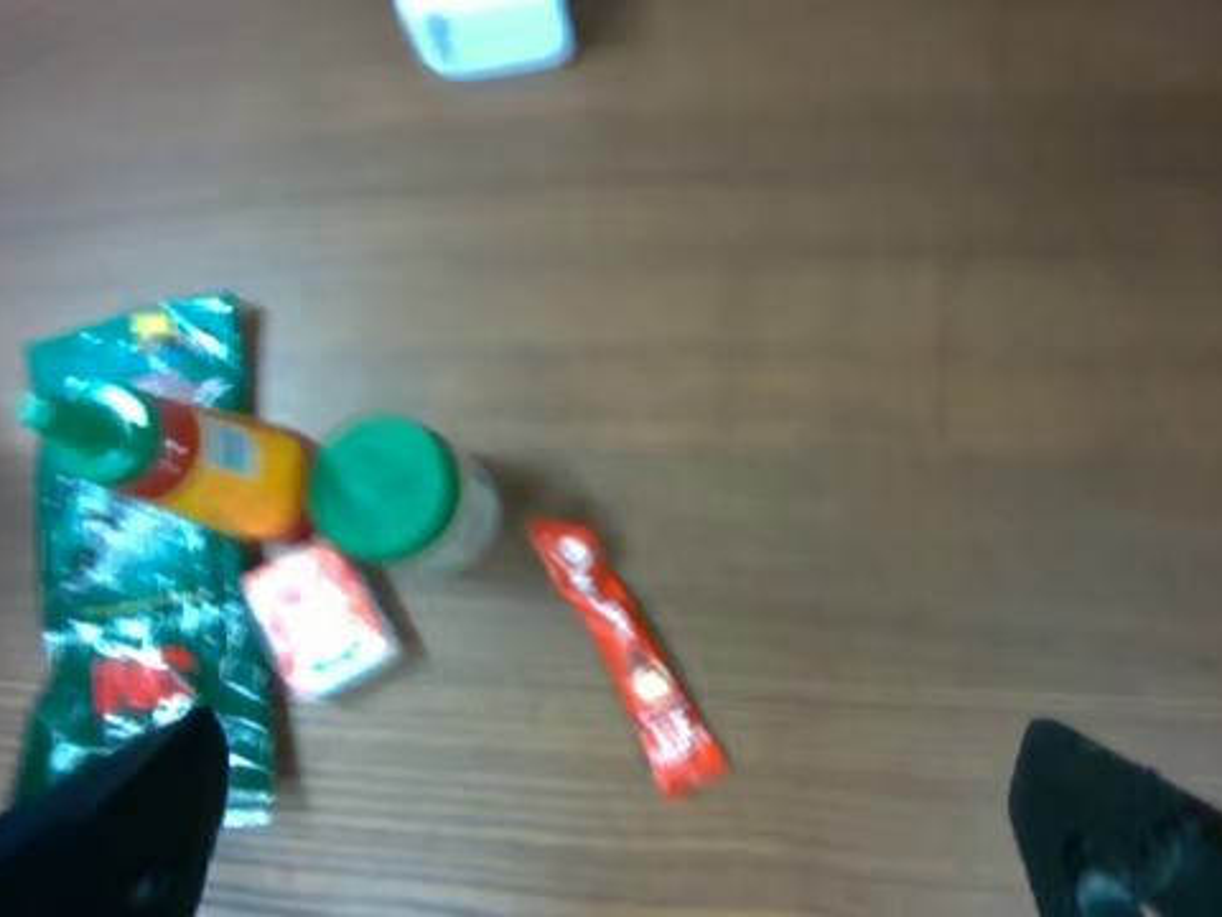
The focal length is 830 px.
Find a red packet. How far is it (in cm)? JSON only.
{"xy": [681, 742], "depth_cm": 39.5}
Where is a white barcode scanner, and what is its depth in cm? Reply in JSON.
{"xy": [482, 39], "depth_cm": 46.9}
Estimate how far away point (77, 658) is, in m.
0.445
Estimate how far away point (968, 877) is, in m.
0.375
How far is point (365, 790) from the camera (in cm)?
42.5
